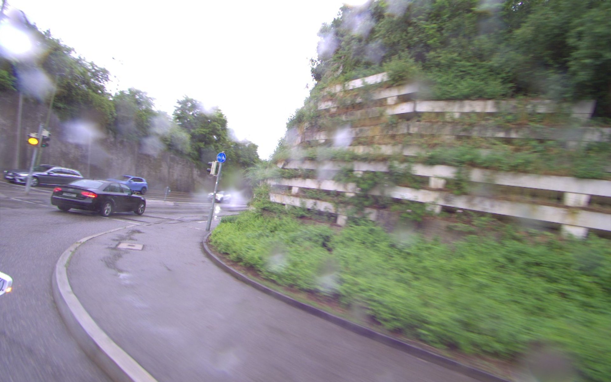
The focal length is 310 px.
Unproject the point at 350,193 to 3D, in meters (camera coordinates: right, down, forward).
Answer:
(1.14, -0.16, 8.20)

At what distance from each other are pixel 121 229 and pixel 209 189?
43023mm

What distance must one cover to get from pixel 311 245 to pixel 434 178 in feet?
10.1

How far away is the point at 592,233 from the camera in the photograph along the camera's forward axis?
18.1 ft

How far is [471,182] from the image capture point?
6630 millimetres

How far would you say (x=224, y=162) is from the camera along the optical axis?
516 inches

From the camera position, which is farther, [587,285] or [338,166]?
[338,166]

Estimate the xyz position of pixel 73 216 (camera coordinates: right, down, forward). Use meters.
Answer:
(-8.27, 0.59, 11.13)

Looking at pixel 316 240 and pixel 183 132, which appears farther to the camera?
pixel 183 132

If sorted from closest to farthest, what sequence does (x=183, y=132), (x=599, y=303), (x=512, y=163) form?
(x=599, y=303)
(x=512, y=163)
(x=183, y=132)

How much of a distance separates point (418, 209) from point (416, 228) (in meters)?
0.38

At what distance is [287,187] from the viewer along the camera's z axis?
34.4 feet

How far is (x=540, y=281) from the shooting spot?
4861 millimetres

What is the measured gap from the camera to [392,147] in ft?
26.2

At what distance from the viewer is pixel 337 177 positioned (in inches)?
335

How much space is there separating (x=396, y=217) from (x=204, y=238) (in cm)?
670

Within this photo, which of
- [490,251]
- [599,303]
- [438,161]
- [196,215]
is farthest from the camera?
[196,215]

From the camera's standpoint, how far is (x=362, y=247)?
6.33m

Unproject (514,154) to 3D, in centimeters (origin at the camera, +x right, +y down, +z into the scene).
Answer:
(428, -90, 647)

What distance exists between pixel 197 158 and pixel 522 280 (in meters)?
48.3

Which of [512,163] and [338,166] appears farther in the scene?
[338,166]

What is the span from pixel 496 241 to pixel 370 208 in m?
2.62

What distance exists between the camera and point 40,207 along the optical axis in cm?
1249
